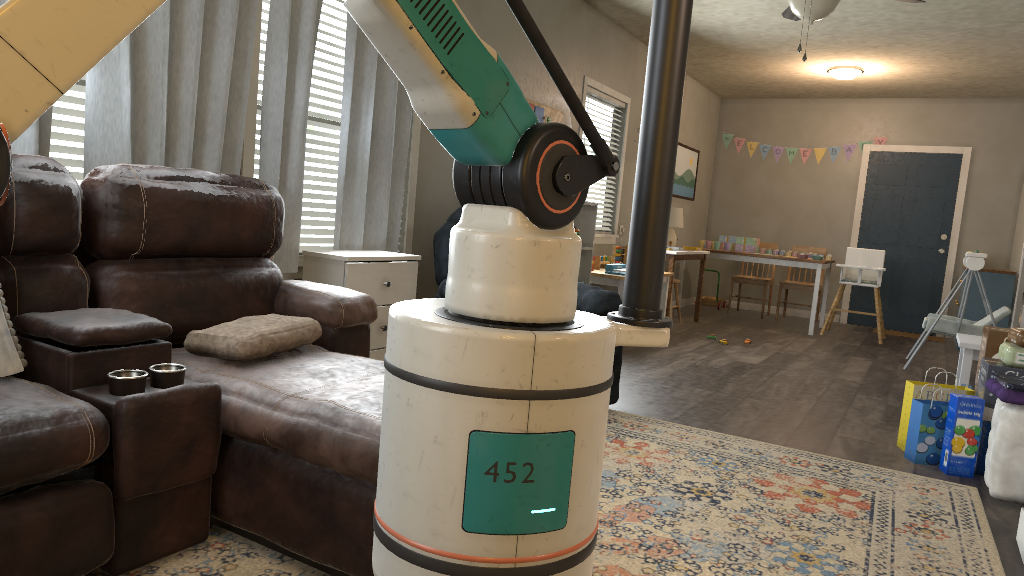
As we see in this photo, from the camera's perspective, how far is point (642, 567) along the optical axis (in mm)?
2065

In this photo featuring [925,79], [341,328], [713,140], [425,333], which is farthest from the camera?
[713,140]

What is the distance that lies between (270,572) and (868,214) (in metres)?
8.344

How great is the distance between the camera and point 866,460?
3292 mm

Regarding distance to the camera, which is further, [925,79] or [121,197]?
[925,79]

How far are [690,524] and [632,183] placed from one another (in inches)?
196.99

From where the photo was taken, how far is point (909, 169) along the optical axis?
27.159 feet

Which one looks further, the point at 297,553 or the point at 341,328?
the point at 341,328

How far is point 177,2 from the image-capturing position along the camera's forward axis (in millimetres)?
2706

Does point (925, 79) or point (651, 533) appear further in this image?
point (925, 79)

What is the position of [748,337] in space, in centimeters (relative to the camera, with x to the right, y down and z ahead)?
(222.7, 46.6, 684.8)

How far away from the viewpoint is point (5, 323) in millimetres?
1808

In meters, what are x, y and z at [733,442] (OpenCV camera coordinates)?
(1.026, 0.716, 3.369)

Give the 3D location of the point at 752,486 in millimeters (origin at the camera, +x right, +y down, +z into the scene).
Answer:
(927, 766, 2805)

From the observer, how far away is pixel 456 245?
0.855 meters

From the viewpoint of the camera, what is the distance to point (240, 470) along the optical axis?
194.8 cm

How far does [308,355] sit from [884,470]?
2.472 meters

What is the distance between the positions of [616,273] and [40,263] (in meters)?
4.207

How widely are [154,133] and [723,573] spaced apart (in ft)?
7.925

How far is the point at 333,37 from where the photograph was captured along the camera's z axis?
3.480m

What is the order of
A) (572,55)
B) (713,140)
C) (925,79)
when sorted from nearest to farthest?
(572,55) → (925,79) → (713,140)

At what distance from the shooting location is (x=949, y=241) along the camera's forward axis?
8.116 metres

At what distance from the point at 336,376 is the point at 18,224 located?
0.963 meters
